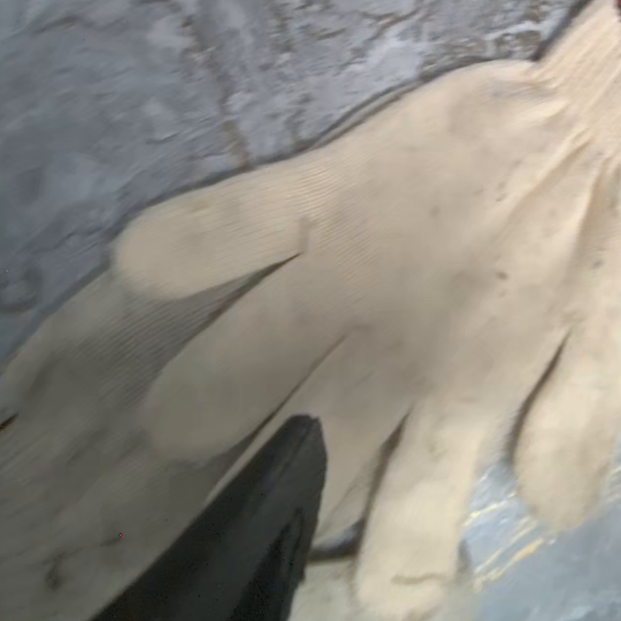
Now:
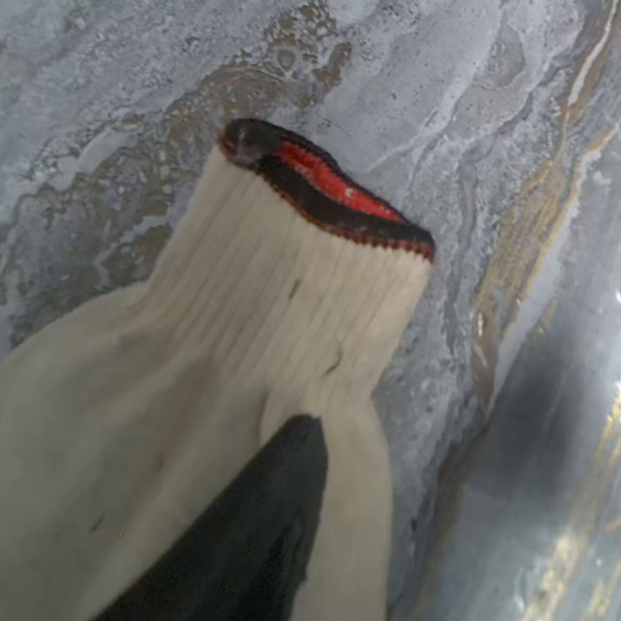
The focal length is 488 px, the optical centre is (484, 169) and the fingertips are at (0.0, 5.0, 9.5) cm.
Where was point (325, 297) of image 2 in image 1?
out of view
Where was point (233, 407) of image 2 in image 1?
[587, 160]
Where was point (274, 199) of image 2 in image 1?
out of view
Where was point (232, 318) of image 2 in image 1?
[590, 104]
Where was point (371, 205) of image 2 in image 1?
out of view
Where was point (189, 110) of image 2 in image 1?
out of view
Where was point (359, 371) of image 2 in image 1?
out of view
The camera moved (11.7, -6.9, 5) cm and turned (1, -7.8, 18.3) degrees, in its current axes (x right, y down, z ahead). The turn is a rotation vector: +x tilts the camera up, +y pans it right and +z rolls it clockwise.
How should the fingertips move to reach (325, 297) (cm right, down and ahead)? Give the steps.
In image 1: out of view, so can't triangulate
Depth by eye: about 12.1 cm
Right of the camera: about -4.0 cm
Down from the camera: about 3.0 cm
Offset = (right, down, depth) - fingertips = (-4.0, 3.0, 12.1) - (0.0, 5.0, 9.5) = (-4.0, -2.0, 2.6) cm
If I closed now, would that point be between the fingertips? no
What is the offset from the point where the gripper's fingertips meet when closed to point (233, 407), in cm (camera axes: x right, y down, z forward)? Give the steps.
In image 1: (587, 160)
Lens distortion: small
Corrected for the turn = (587, 160) rotated by (-1, 7.8, -18.3) degrees = (651, 124)
Shift in x = 651 - 233 = 418 px
Pixels from centre = 651 - 484 = 167 px
Depth = (focal length * move right - pixels from centre * move ahead) / shift = (488 * 11.7 - 167 * 5) / 418 = (5709.6 - 835) / 418 = 4874.6 / 418 = 11.7 cm
Right of the camera: about -6.0 cm
Down from the camera: about 5.4 cm
Offset = (right, down, depth) - fingertips = (-6.0, 5.4, 11.7) - (0.0, 5.0, 9.5) = (-6.0, 0.4, 2.2) cm
If I closed now, would that point be between the fingertips? no
